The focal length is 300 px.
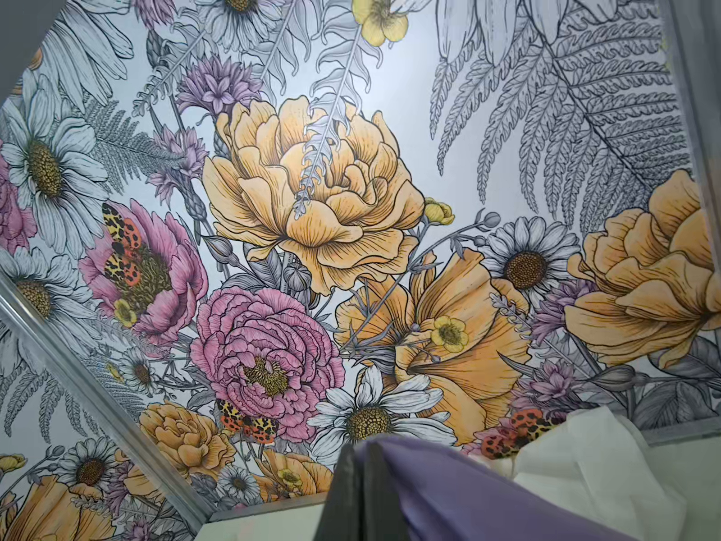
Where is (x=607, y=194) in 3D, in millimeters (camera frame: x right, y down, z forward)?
(302, -87, 377)

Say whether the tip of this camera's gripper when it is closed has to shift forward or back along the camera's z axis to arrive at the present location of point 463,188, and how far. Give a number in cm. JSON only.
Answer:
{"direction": "forward", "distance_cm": 32.3}

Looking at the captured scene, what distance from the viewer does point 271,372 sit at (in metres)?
0.611

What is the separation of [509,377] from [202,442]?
2.421ft

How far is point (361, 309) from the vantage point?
513 millimetres

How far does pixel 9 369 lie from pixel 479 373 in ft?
3.239

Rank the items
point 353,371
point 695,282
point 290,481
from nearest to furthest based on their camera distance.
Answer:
1. point 695,282
2. point 353,371
3. point 290,481

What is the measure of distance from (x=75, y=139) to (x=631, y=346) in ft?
3.097

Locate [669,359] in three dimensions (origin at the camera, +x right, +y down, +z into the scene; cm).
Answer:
(43.7, 11.7, 42.3)

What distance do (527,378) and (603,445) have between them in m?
0.119

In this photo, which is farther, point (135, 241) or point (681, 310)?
point (135, 241)

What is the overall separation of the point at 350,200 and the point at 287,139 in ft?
0.401

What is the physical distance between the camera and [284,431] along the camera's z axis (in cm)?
66.1

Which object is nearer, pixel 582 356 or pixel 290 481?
pixel 582 356

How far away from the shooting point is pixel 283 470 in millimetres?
709

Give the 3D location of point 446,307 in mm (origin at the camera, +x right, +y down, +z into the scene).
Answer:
(135, 56, 475)

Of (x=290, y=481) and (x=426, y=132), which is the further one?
(x=290, y=481)

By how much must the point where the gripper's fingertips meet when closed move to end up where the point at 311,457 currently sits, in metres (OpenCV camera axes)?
(-0.111, 0.342, 0.577)

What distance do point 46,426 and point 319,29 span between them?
36.99 inches

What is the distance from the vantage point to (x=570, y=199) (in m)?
0.388

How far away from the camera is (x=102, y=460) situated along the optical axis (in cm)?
72.3

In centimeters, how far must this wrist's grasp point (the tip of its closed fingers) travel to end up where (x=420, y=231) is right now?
38.1

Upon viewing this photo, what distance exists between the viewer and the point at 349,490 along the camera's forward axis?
0.231ft

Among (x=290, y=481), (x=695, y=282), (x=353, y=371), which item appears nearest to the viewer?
(x=695, y=282)

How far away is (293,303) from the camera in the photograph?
0.543 m

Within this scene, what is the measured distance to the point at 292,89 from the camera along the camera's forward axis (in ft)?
1.405

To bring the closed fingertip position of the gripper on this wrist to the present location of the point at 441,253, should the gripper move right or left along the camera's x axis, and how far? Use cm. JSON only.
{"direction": "right", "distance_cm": 12.0}
